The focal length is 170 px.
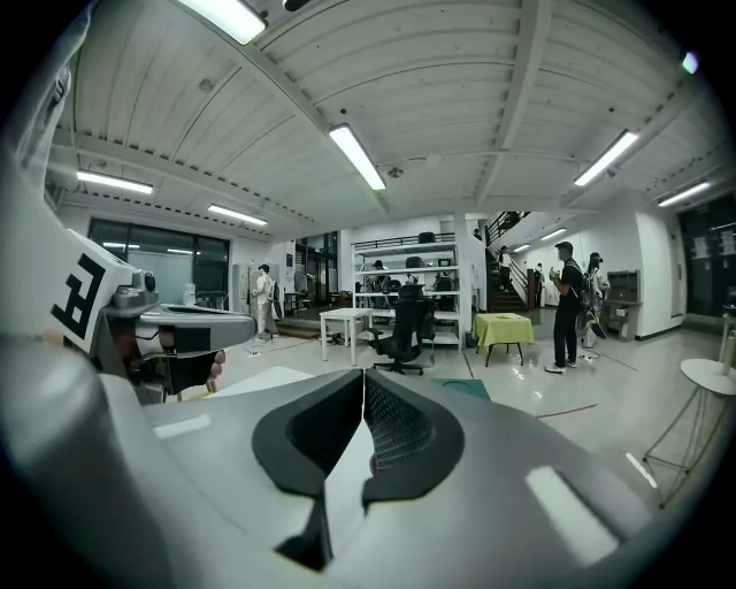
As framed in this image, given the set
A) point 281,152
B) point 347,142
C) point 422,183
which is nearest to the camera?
point 347,142

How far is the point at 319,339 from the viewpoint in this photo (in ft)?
11.901

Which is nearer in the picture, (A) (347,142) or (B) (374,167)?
(A) (347,142)

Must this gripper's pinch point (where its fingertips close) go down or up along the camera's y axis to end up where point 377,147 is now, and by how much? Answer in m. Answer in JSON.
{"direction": "up", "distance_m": 1.829}

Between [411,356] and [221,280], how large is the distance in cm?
501.8

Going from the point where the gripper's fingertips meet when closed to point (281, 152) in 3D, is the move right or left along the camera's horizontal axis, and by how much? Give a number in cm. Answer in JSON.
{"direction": "left", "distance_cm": 108.5}

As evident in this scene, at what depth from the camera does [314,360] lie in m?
2.580

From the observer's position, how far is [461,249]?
297.3 centimetres

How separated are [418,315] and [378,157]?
6.944ft

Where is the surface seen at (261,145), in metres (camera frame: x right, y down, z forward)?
(-1.270, -1.716, 1.535)

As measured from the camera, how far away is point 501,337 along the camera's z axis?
1.822 m

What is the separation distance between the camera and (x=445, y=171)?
7.382ft

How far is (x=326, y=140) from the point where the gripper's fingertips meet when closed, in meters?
2.181

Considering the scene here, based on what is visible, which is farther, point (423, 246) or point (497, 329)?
point (423, 246)

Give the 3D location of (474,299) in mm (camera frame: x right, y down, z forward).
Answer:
(3144, 330, 4640)

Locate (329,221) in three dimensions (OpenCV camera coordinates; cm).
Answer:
(-95.7, -168.8, 415.8)

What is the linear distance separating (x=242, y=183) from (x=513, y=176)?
14.341 feet

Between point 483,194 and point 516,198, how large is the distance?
0.944m

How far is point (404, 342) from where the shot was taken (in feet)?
5.745

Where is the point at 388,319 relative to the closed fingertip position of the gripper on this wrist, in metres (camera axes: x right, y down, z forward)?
(0.476, 0.648, 3.795)

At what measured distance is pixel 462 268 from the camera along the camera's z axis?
2.901 m

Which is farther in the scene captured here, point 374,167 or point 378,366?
point 378,366

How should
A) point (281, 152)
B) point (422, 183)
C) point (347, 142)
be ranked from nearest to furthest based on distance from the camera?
point (347, 142), point (281, 152), point (422, 183)

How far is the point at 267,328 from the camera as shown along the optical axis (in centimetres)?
349.0

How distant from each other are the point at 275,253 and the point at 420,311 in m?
4.942

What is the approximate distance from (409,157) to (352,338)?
2.636m

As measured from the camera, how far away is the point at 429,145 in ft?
5.713
